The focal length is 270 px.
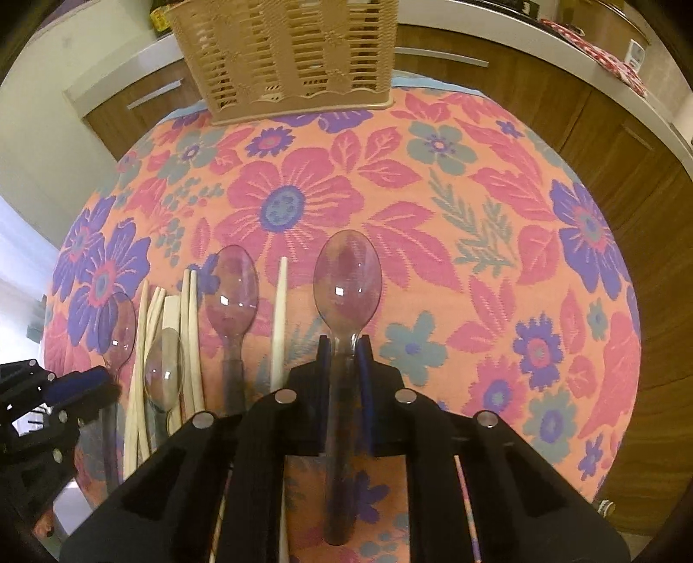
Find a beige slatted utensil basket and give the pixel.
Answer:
(285, 52)

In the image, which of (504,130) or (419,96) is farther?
(419,96)

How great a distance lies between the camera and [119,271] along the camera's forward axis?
0.158m

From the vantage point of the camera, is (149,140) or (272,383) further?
(149,140)

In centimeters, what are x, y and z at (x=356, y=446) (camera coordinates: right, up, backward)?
(0.5, -8.1, -11.2)

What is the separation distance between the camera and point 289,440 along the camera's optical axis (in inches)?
2.56

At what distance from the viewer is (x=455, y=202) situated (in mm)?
164

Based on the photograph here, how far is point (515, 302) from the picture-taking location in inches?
5.34

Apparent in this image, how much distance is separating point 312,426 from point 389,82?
0.255m

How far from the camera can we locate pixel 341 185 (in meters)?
0.172

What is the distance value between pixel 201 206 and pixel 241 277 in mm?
75

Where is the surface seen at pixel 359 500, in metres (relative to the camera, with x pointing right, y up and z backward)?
(0.007, -0.110, -0.101)

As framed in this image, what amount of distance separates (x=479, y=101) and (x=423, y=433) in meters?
0.316

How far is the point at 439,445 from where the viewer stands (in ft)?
0.188

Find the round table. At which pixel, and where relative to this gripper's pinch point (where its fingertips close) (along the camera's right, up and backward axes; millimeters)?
(433, 173), offset (63, 115, -45)

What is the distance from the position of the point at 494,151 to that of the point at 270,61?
0.206m

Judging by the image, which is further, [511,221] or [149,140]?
[149,140]

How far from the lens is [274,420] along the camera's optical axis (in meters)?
0.067

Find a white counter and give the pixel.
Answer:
(541, 47)

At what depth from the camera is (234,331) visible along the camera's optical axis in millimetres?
135
